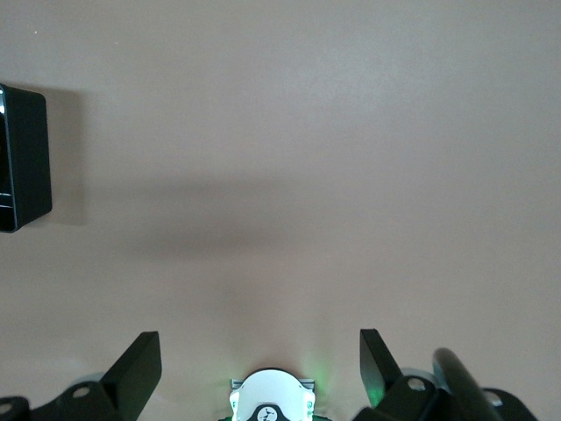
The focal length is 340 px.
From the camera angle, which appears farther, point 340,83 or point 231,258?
point 231,258

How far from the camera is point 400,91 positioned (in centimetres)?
58.3

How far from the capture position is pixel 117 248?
67.2 centimetres

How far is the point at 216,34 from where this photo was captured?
568mm

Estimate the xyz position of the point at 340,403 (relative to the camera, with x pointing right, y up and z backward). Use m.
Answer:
(0.129, -0.428, -0.753)

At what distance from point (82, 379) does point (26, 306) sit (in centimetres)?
20.4

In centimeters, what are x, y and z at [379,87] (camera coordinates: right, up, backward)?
(16.6, 21.5, -58.2)

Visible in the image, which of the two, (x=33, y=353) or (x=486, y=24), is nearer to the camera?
(x=486, y=24)

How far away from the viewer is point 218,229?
656mm

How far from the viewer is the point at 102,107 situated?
602mm

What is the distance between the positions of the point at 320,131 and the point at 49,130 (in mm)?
493

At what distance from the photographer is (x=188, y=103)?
23.49 inches

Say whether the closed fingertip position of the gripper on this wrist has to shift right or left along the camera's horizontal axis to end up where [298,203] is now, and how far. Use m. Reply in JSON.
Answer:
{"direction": "right", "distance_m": 0.040}

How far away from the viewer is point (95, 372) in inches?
29.51

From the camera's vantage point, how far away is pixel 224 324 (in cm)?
71.0

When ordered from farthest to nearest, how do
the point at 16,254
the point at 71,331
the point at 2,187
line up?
1. the point at 71,331
2. the point at 16,254
3. the point at 2,187

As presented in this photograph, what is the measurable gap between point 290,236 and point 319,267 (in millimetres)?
87

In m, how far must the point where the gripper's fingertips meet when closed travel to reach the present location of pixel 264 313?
0.557

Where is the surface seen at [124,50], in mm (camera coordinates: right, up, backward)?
(-271, 277, -577)

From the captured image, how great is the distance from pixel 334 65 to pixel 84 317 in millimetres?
709

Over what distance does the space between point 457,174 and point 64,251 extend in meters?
0.774

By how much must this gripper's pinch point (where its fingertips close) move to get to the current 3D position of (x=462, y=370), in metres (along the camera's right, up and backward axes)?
(0.106, -0.024, -0.014)

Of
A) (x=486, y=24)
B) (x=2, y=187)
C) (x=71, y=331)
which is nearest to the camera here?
(x=486, y=24)

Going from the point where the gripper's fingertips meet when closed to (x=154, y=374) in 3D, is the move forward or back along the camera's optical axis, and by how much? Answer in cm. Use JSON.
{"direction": "back", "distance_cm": 2.0}

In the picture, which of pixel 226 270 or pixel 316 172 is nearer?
pixel 316 172

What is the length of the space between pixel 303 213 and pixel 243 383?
1.345 feet

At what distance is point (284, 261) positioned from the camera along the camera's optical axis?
0.669 m
